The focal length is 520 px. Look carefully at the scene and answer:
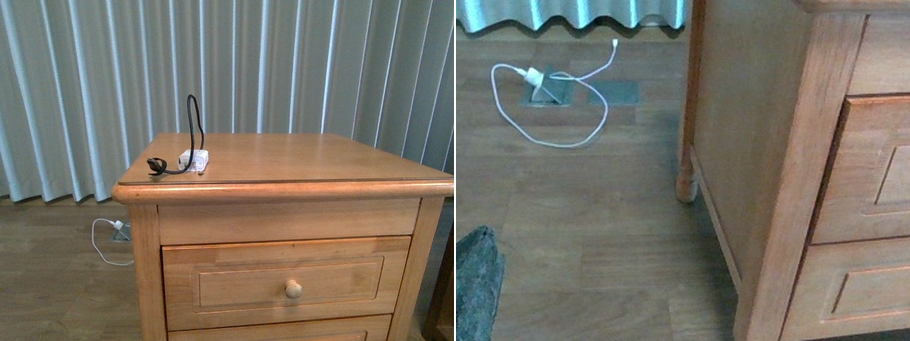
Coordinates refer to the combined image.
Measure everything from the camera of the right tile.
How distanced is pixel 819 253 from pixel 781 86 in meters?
0.177

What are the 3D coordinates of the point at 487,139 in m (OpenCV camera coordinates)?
(-0.416, -0.065, 1.083)

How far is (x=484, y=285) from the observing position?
95 millimetres

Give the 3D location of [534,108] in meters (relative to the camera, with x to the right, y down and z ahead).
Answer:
(-0.349, -0.146, 1.201)

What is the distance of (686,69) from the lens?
77.0 cm

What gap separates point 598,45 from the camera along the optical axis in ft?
5.007

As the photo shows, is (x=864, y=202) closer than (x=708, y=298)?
Yes

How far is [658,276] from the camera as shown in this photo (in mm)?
806

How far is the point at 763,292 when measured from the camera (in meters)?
0.517

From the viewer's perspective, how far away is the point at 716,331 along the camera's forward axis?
0.731 m

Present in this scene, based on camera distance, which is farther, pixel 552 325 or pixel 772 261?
pixel 552 325

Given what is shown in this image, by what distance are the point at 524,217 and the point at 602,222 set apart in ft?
0.447

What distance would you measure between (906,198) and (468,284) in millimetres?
447

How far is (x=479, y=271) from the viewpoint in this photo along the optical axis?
0.092m

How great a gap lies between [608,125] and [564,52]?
0.433 m

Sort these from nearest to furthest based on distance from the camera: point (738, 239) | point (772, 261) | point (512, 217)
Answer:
point (772, 261) → point (738, 239) → point (512, 217)

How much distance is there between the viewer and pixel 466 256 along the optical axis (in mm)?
86
